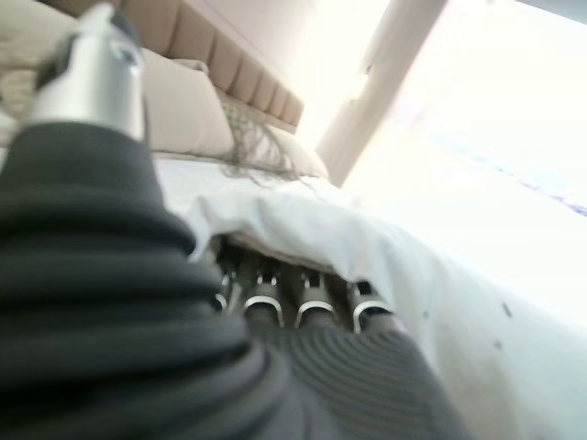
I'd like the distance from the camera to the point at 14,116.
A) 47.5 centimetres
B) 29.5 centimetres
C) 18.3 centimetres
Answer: A
